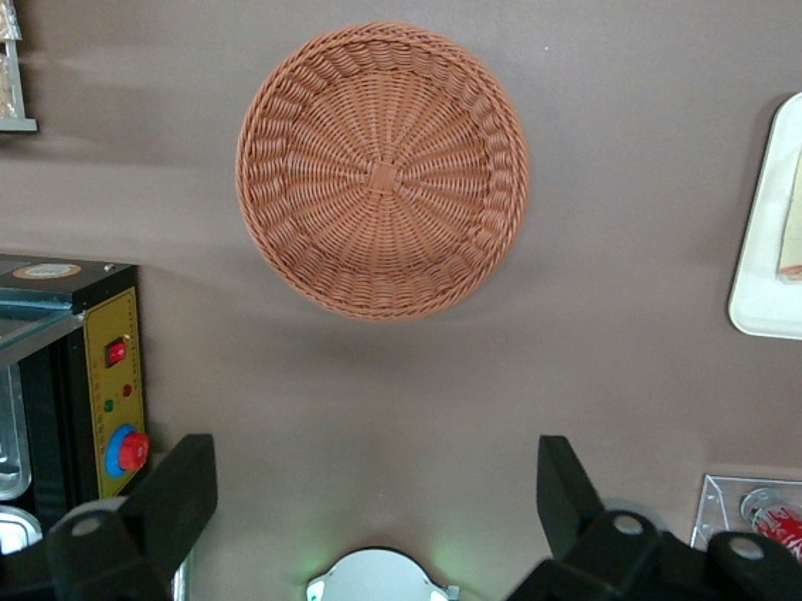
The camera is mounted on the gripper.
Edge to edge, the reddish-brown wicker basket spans 11.4 in.
